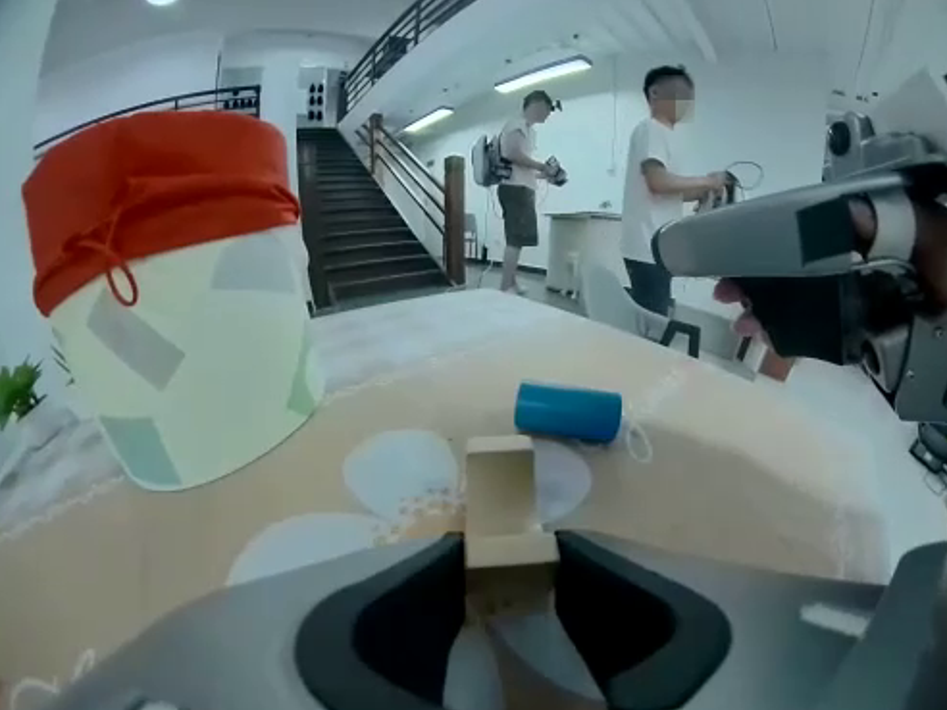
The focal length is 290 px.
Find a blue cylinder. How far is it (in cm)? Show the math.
Position in the image: (570, 414)
Endpoints: (514, 408), (623, 421)
Span in pixels = √((623 - 514)² + (421 - 408)²) = 110 px
True span ≈ 6.3 cm
Distance = focal length × true span / span in pixels = 290 × 6.3 / 110 = 16.6 cm
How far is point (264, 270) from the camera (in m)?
0.129
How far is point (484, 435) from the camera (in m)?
0.176
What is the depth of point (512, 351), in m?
0.288
